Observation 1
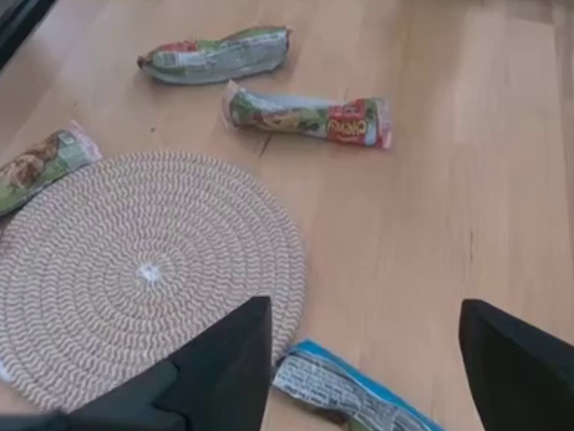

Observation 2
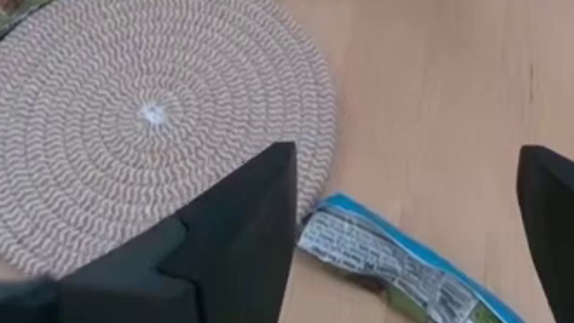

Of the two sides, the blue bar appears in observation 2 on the right.
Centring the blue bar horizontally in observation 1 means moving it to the left.
